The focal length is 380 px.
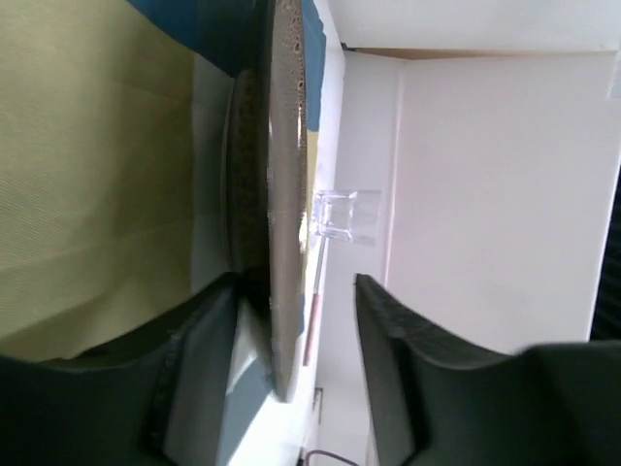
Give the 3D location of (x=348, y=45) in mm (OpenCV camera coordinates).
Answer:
(67, -362, 707)

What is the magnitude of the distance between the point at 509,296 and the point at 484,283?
0.184ft

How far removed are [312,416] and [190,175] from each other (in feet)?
2.41

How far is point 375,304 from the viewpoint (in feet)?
0.34

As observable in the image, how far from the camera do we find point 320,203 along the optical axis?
536 millimetres

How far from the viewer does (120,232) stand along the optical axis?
12.8 centimetres

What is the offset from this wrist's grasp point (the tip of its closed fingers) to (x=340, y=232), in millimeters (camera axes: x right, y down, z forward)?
(45, -25, 406)

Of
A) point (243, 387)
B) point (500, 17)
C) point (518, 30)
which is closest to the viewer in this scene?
point (243, 387)

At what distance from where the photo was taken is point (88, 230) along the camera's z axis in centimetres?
11.4

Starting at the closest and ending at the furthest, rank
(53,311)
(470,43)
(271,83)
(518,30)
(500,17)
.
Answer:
(53,311) → (271,83) → (500,17) → (518,30) → (470,43)

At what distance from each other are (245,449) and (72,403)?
0.33 metres

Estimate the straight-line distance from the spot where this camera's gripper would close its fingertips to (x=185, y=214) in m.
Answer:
0.06

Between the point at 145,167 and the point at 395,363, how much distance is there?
0.11 m

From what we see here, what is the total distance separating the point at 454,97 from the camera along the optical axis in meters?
0.75

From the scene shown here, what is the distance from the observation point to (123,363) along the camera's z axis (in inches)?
2.42

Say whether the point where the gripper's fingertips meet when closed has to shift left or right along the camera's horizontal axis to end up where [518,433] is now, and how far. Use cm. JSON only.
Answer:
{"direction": "right", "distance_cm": 2.5}

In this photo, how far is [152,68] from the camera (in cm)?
13.5

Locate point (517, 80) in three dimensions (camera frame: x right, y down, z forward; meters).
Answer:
(0.391, -0.303, 0.719)

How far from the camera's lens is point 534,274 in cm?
76.3

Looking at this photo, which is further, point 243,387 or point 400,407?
point 243,387

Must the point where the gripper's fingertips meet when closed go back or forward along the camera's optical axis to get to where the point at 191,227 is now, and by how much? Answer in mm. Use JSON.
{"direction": "forward", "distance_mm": 28}

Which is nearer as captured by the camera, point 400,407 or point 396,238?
point 400,407

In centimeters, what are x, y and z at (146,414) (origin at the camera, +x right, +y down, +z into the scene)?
(-2.8, 3.0, 6.3)

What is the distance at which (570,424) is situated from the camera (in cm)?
3.0

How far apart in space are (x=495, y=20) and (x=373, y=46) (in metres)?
0.22

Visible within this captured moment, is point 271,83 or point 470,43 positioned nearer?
point 271,83

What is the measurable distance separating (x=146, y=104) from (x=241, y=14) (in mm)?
104
